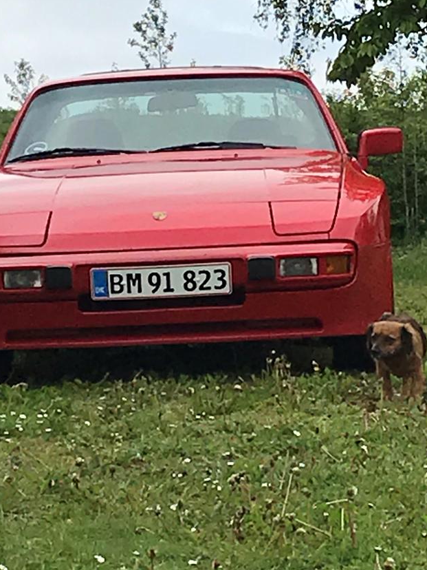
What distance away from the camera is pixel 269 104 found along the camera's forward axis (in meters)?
7.38

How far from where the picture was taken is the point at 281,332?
19.5ft

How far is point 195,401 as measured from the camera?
5463 millimetres

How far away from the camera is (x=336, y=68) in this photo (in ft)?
51.4

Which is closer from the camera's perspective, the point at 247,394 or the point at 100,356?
the point at 247,394

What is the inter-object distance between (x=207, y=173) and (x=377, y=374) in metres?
1.39

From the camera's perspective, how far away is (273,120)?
7.26 metres

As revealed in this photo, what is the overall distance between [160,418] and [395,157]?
18177 mm

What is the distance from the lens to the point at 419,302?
9.64 meters

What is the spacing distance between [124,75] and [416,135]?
15.8 m

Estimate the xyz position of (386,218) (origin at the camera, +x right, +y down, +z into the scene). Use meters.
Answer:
(0.75, -0.29, 6.28)

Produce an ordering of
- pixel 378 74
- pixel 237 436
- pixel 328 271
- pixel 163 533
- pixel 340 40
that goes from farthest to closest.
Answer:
pixel 378 74, pixel 340 40, pixel 328 271, pixel 237 436, pixel 163 533

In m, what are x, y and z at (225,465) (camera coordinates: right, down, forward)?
(0.04, 0.55, 4.43)

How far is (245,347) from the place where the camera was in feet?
22.5

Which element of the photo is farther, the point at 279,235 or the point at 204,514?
the point at 279,235

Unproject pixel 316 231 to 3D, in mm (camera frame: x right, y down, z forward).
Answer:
(421, -218, 5896)

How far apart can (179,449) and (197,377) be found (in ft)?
4.79

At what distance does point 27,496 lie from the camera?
419cm

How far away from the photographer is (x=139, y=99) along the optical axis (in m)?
7.33

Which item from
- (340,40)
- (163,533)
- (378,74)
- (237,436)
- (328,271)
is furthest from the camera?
(378,74)

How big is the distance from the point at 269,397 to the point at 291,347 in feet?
4.43

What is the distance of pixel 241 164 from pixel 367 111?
56.3 feet

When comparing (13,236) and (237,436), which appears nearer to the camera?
(237,436)
